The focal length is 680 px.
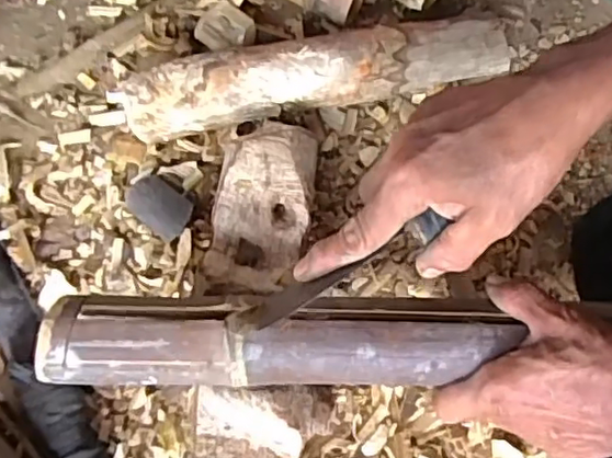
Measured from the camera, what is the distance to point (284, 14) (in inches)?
24.33

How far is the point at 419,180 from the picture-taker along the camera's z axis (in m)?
0.352

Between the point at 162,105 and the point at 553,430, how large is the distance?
36.5 cm

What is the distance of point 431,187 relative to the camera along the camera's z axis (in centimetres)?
35.2

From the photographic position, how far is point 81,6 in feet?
2.086

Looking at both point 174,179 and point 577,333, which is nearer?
point 577,333

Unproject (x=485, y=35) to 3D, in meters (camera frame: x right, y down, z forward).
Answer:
(0.148, -0.160, 0.535)

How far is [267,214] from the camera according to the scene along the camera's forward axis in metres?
0.519

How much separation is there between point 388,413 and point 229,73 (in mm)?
287

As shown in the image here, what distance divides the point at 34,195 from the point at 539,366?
1.398ft

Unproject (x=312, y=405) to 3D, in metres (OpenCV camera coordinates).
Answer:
(0.006, 0.121, 0.494)

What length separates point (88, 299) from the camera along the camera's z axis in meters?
0.464

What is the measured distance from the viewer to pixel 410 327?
44.4 centimetres

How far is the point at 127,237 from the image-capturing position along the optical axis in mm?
571

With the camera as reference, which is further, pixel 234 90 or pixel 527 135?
pixel 234 90

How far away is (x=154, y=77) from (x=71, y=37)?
14.7cm

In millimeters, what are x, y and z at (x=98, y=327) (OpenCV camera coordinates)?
(-129, 59, 451)

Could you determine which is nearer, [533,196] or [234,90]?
[533,196]

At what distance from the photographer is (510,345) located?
1.437 ft

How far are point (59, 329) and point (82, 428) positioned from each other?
0.359ft

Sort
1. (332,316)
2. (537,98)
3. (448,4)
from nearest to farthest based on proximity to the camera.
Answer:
(537,98) < (332,316) < (448,4)

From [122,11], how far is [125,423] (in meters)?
0.363

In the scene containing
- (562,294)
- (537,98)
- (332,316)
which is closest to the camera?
(537,98)
